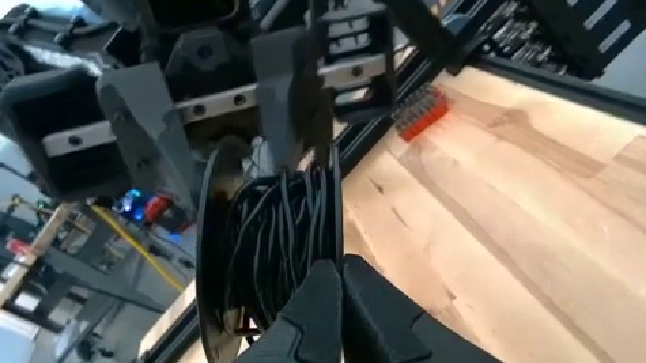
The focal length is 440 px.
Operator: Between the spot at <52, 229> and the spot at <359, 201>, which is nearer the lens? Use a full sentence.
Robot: Comparing how far the spot at <359, 201> and the spot at <52, 229> are from the camera, the nearer is the spot at <359, 201>.
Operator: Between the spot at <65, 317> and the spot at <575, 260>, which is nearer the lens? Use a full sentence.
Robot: Comparing how far the spot at <575, 260> and the spot at <65, 317> are from the camera, the nearer is the spot at <575, 260>.
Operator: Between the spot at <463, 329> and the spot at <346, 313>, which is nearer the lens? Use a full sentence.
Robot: Comparing how far the spot at <346, 313> and the spot at <463, 329> are from the camera, the nearer is the spot at <346, 313>.
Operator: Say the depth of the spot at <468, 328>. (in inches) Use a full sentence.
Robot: The image puts the spot at <468, 328> at a depth of 13.7 inches.
